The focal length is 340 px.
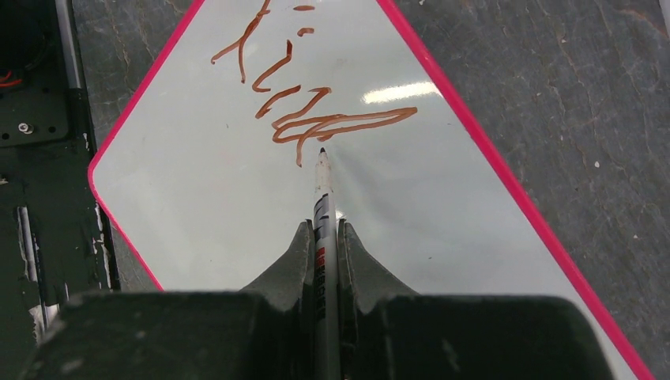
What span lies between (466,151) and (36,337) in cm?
40.4

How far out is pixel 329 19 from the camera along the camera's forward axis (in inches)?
6.94

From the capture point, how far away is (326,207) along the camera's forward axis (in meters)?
0.147

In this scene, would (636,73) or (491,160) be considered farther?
(636,73)

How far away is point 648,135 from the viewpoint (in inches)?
16.69

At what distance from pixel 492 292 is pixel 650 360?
0.381 m

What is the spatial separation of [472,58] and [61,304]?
50.9 cm

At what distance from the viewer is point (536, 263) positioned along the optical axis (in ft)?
0.552

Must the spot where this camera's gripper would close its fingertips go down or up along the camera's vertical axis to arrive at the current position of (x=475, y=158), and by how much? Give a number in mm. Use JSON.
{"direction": "up", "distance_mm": 33}

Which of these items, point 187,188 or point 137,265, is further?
point 137,265

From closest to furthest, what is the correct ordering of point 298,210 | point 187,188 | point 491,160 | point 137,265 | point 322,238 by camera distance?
point 322,238, point 491,160, point 298,210, point 187,188, point 137,265

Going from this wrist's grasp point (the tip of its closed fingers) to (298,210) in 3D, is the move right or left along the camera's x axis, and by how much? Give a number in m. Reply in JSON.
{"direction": "left", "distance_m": 0.021}

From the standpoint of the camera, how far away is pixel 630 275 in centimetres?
40.4

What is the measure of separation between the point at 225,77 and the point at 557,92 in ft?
1.308

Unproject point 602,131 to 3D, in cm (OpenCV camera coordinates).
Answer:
(33.1, -7.4, 41.6)

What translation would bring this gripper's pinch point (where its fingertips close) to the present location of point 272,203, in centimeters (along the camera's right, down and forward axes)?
(-3.8, -0.9, 7.7)

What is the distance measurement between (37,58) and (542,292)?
1.500 feet

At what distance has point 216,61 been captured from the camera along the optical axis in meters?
0.212

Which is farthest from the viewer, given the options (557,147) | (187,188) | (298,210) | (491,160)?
(557,147)

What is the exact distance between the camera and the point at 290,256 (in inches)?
3.91

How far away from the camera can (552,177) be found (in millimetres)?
403

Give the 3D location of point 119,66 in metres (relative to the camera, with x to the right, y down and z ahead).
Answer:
(-0.222, -0.130, 0.352)

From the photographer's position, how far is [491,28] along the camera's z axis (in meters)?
0.410

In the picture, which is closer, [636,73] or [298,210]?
[298,210]

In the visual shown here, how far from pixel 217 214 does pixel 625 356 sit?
250 mm

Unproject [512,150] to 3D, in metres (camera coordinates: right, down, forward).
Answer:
(0.210, -0.048, 0.399)

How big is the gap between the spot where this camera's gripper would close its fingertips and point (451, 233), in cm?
7.3
